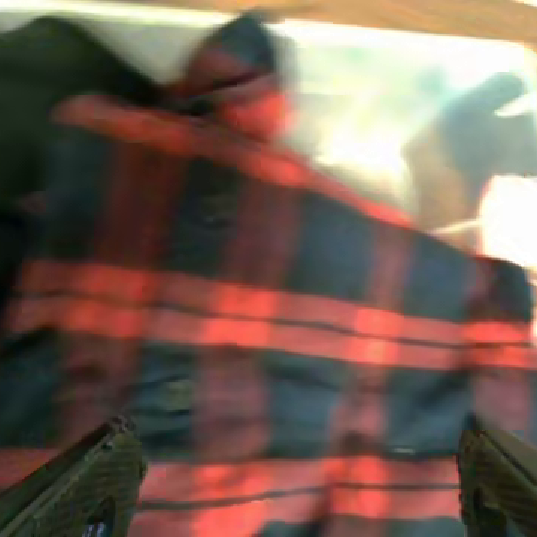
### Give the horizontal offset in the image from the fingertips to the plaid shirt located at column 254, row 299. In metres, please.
left by 0.014 metres

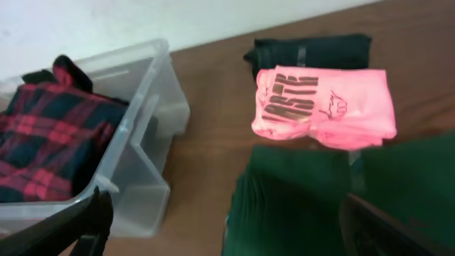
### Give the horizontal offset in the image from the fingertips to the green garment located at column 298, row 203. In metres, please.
right by 0.074 metres

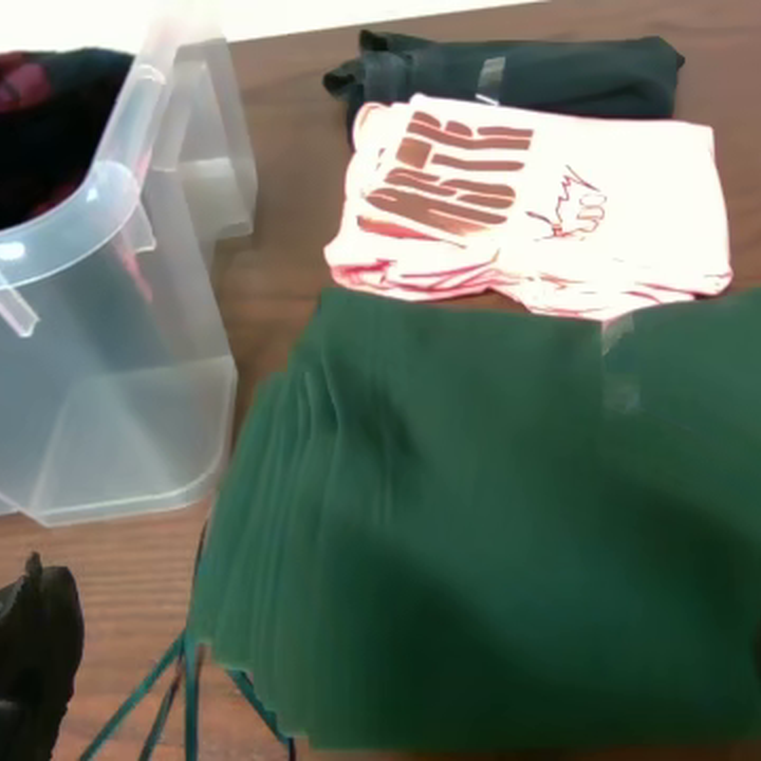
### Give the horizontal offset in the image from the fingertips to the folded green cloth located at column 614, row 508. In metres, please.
right by 0.061 metres

